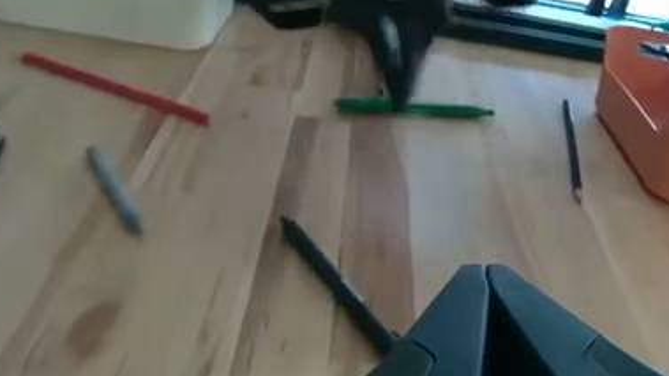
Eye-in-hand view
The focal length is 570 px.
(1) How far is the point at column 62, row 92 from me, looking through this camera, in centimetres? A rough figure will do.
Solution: 45 cm
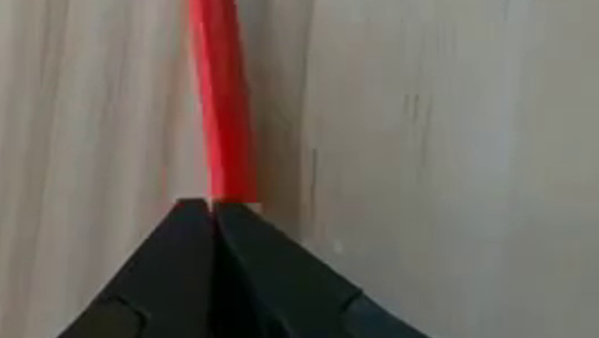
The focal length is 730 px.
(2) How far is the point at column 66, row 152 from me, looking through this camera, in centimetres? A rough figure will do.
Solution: 12 cm
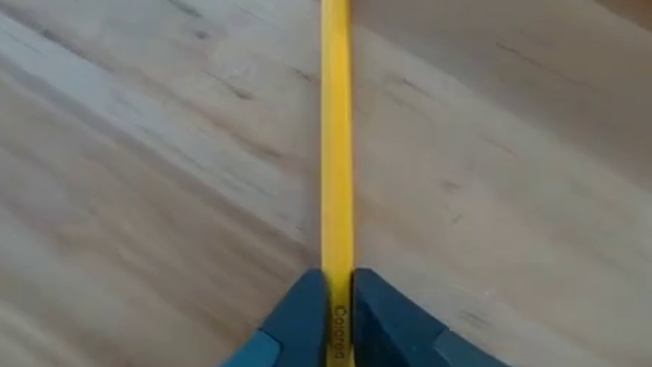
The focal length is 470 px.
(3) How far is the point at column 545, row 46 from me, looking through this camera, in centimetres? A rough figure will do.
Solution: 13 cm
